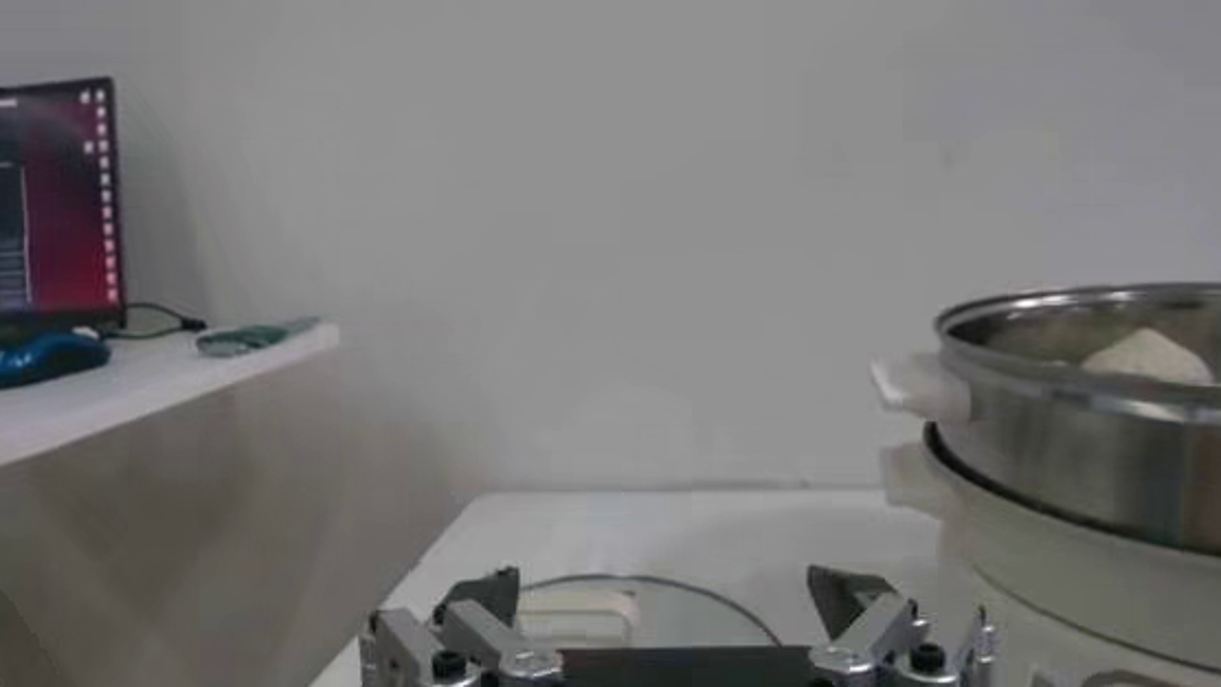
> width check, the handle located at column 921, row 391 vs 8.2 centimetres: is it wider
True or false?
false
